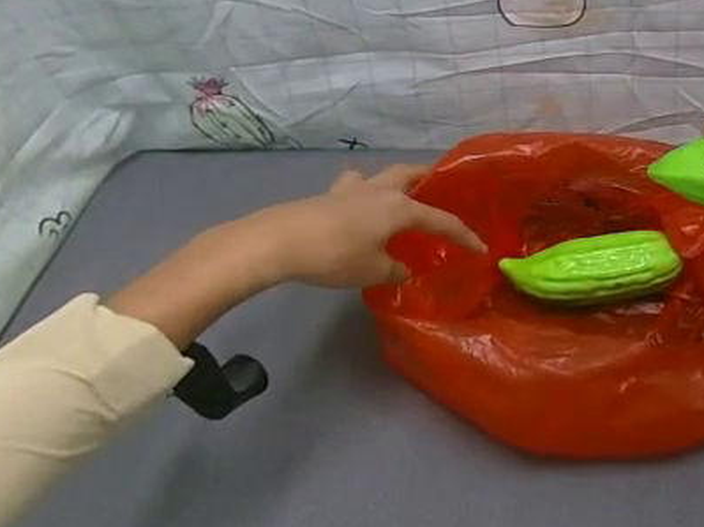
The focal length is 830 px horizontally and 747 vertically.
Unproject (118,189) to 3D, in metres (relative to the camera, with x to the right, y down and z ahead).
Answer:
(-0.195, -0.073, 0.792)

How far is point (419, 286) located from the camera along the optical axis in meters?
0.571

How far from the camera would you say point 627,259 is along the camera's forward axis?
0.540 meters

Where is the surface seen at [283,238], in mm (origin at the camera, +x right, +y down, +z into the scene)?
(-32, -14, 436)

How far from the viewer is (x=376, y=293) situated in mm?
530

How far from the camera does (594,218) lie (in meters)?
0.610

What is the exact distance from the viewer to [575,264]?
552mm

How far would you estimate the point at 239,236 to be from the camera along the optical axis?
0.434 metres

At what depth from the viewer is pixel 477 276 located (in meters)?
0.585

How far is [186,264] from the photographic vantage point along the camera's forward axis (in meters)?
0.422

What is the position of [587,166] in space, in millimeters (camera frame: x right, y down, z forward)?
(152, -70, 533)

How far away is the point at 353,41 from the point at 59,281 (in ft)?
0.991

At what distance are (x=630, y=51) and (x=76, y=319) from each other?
438mm

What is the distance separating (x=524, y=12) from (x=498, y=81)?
6.9 cm

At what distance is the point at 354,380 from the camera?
586mm
